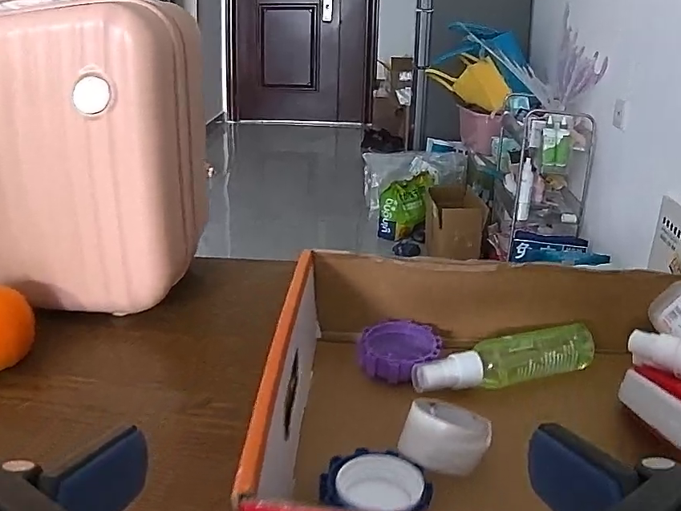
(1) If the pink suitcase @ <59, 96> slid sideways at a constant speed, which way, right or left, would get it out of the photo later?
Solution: Right.
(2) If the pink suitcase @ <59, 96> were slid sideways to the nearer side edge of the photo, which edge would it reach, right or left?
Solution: Left.
